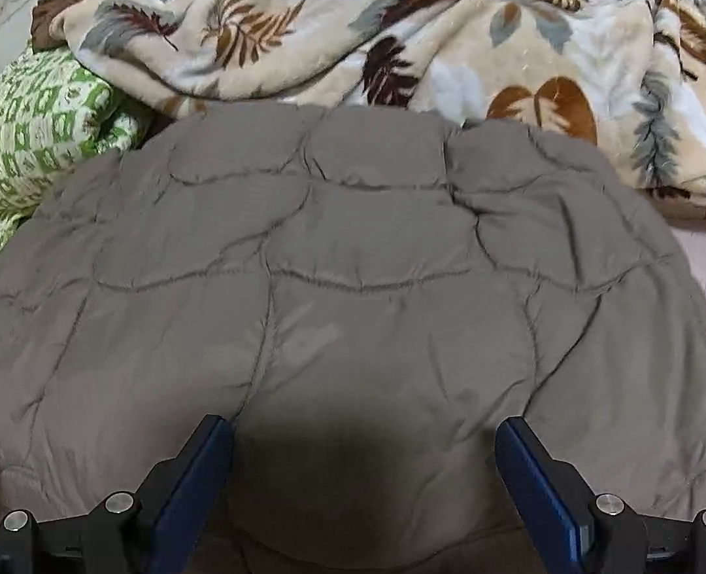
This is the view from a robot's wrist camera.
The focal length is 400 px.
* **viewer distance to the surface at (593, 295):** 0.148 m
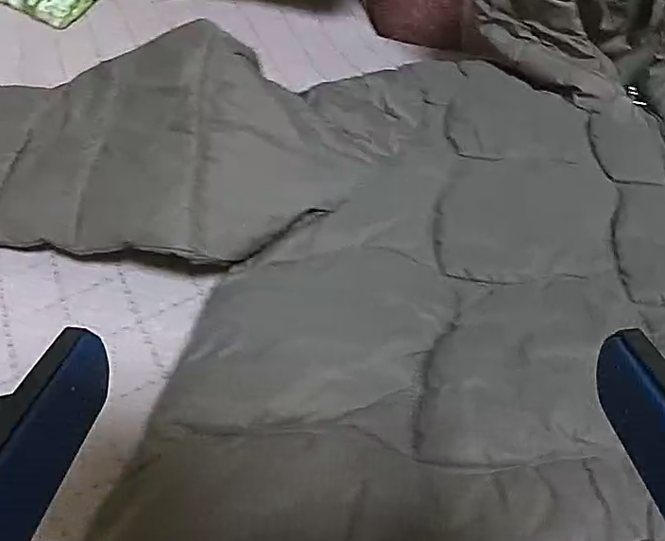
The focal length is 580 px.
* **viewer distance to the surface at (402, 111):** 0.368 m
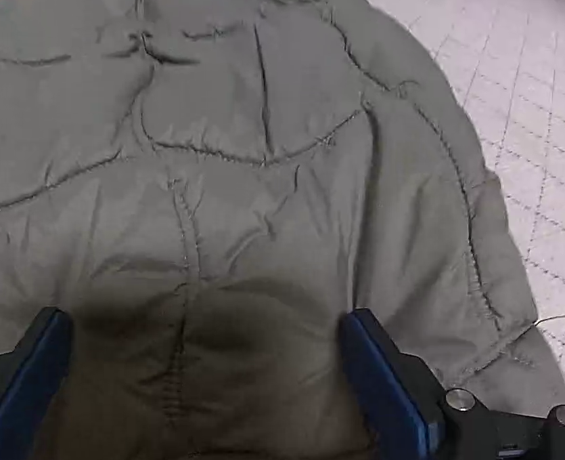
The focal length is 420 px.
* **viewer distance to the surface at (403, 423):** 0.074 m
